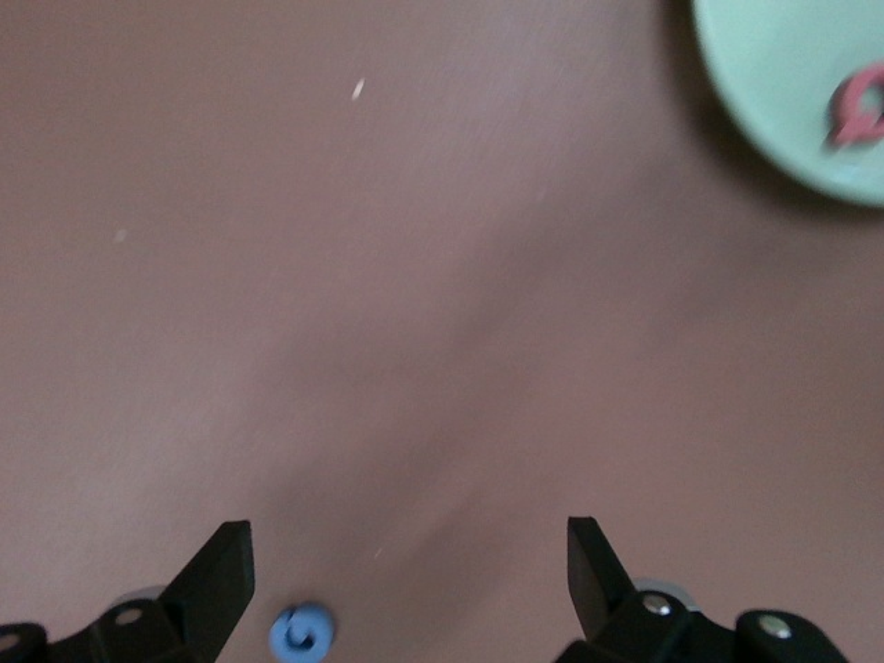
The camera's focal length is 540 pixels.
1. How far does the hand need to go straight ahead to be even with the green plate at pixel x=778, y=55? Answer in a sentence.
The along-axis distance from the fingertips to the green plate at pixel x=778, y=55 works out to 94 millimetres.
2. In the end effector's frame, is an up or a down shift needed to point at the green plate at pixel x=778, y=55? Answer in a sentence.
To aim directly at the green plate at pixel x=778, y=55, the end effector must shift, in its own frame, up.
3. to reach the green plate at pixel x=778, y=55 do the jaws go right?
yes
